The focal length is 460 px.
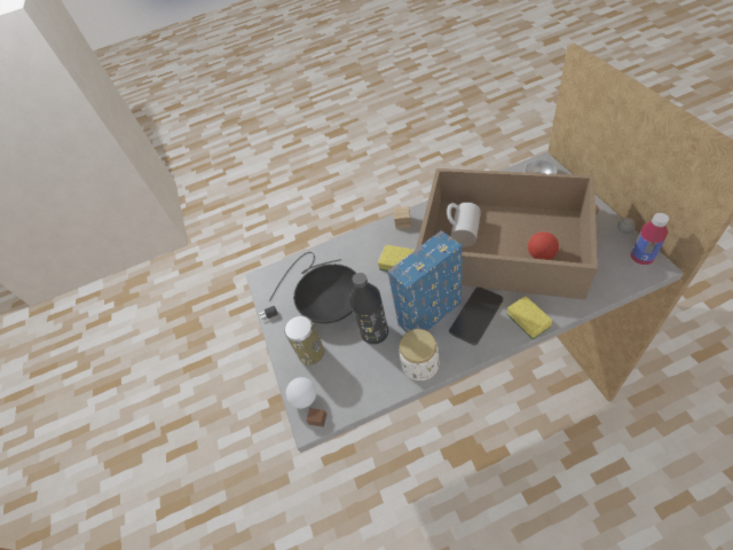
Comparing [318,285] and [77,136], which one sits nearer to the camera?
[318,285]

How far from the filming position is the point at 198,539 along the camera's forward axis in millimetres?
1641

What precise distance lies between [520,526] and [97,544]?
149.8cm

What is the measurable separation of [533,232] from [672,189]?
12.68 inches

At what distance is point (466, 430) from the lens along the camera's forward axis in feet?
5.655

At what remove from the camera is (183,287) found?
93.84 inches

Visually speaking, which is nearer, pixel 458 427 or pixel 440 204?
pixel 440 204

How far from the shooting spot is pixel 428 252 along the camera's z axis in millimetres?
974

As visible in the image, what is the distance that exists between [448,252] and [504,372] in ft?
3.417

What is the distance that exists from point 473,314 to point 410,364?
0.228 metres

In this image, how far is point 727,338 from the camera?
1778mm

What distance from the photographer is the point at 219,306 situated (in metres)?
2.268

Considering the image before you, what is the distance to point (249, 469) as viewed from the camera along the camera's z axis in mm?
1763

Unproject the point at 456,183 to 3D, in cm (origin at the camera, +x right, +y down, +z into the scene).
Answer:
(25.1, -25.4, 129.0)

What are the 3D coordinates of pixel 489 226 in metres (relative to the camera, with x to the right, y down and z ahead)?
(0.339, -0.134, 1.274)

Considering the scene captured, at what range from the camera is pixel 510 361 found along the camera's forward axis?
1.860 metres

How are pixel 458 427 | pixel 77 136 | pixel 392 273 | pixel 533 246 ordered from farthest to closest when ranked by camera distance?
pixel 77 136
pixel 458 427
pixel 533 246
pixel 392 273
